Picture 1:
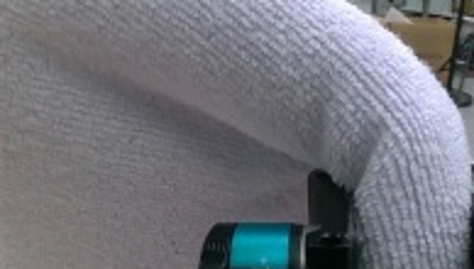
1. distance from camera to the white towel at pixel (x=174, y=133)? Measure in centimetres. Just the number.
9.9
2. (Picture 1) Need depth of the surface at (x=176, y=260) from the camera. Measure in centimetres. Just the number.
10.5
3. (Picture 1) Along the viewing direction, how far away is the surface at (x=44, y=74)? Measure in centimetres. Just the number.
10.0
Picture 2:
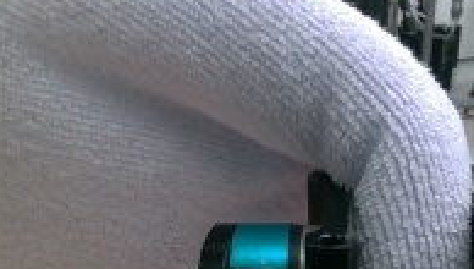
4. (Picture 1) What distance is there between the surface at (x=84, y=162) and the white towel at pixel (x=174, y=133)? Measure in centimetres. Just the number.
1.7
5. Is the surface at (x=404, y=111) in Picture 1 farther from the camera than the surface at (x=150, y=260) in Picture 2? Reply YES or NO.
NO
